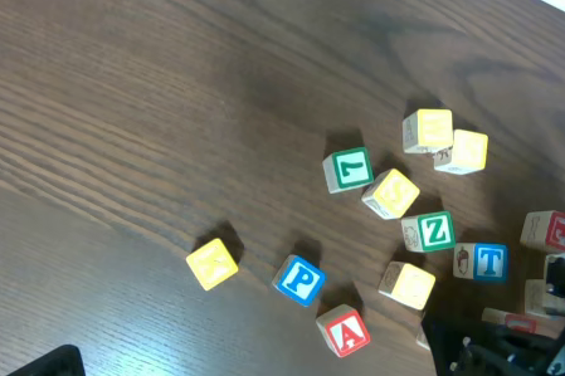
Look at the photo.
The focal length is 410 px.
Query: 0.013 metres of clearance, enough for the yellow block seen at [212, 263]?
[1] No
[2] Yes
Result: 1
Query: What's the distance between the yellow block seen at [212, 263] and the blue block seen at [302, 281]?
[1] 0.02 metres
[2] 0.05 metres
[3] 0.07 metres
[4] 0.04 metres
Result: 3
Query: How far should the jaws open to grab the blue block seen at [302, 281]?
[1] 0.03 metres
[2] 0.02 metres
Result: 1
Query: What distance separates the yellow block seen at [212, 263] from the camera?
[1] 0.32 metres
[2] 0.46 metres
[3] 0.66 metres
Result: 1
